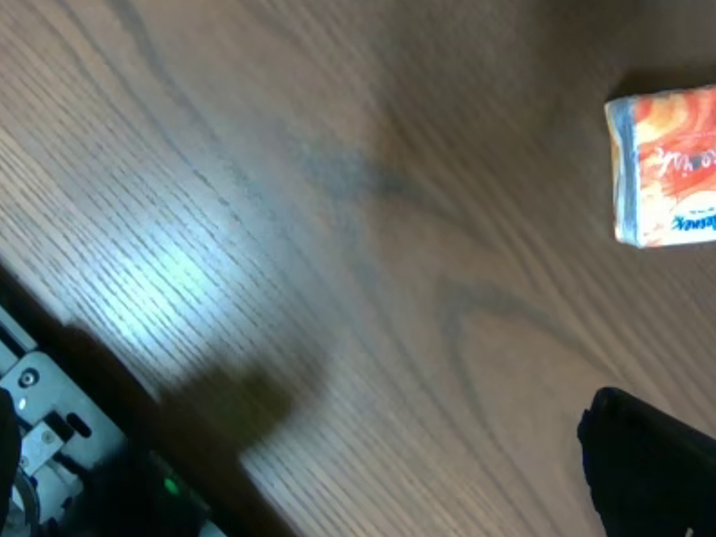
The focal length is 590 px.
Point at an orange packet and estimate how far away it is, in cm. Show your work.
Position in the image: (673, 127)
Edge pixels: (669, 94), (683, 242)
Size in pixels = √((683 - 669)² + (242 - 94)²) = 149 px
Physical size ≈ 7.1 cm
Distance = focal length · physical size / size in pixels = 590 · 7.1 / 149 = 28.1 cm
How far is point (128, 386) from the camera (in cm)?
32.5
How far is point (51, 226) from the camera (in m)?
0.321
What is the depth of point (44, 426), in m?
0.295
